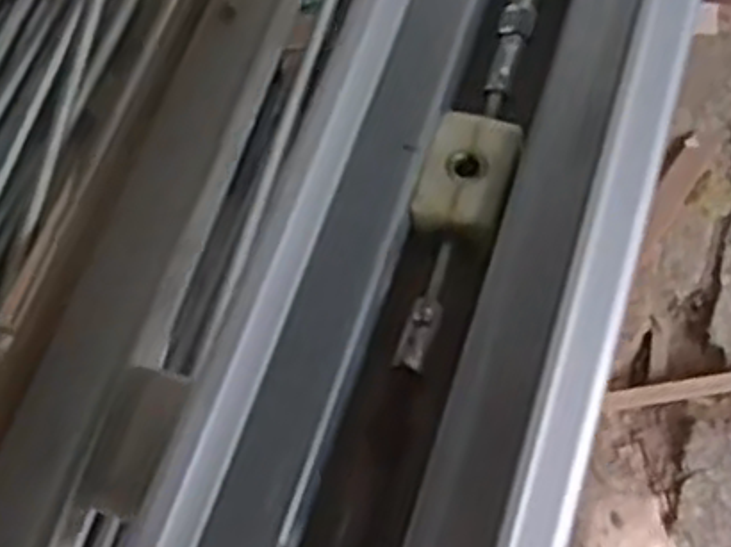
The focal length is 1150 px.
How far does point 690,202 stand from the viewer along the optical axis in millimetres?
1682

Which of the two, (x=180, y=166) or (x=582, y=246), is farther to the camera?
(x=180, y=166)

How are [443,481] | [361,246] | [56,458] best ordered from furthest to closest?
[56,458] > [361,246] > [443,481]

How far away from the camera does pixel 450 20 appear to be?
0.64m

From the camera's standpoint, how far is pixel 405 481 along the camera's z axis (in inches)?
21.74

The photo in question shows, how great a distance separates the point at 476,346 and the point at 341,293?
0.245 feet

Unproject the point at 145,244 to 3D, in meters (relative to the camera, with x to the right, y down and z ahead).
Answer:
(-0.128, -0.017, 0.687)

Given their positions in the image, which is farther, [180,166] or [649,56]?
[180,166]

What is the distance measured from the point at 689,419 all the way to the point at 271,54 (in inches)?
39.18

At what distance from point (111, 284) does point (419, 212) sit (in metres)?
0.20

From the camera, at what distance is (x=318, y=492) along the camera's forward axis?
1.785 ft

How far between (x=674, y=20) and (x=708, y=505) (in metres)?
0.99

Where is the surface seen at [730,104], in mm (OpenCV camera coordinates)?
(565, -262, 1738)

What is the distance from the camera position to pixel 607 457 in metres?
1.52

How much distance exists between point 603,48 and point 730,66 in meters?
1.25

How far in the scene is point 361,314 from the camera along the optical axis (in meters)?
0.57

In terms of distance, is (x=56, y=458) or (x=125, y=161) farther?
(x=125, y=161)

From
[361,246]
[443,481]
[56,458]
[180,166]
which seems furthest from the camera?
[180,166]

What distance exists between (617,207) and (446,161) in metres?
0.09

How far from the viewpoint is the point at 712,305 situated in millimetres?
1608

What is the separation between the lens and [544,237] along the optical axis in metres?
0.56

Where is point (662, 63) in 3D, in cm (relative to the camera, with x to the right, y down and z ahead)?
(16.2, -11.5, 61.5)

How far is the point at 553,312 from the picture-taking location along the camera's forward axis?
542 mm
